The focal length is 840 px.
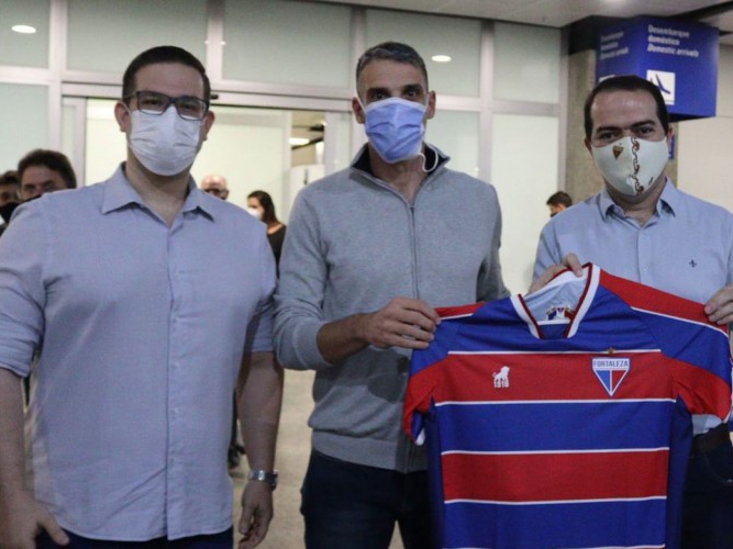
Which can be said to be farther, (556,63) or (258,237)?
(556,63)

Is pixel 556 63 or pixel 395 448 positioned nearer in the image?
pixel 395 448

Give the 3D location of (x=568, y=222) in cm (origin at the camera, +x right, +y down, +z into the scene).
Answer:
(52, -13, 215)

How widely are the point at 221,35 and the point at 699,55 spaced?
15.9ft

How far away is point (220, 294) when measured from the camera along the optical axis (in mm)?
1817

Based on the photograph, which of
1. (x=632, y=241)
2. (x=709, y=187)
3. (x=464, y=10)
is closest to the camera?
(x=632, y=241)

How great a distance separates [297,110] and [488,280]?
6.41 meters

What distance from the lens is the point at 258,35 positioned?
8028 millimetres

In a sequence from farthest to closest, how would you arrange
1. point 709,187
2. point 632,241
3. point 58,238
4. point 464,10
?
point 709,187 > point 464,10 > point 632,241 > point 58,238

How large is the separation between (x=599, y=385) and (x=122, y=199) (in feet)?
3.67

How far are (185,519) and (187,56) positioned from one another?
1.01 meters

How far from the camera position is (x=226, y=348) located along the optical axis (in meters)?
1.83

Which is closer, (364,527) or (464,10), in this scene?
(364,527)

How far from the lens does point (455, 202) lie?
2099 millimetres

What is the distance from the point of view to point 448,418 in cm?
184

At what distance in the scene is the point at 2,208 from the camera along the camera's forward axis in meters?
4.66

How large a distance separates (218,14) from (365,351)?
258 inches

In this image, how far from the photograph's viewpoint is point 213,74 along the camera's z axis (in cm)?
789

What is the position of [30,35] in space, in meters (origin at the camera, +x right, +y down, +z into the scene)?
(-2.96, -2.10, 7.42)

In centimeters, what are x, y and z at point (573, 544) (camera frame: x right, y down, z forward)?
(46, 60, 185)

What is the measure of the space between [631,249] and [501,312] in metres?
0.45

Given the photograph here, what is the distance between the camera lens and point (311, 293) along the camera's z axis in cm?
200

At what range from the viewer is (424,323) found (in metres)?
1.74
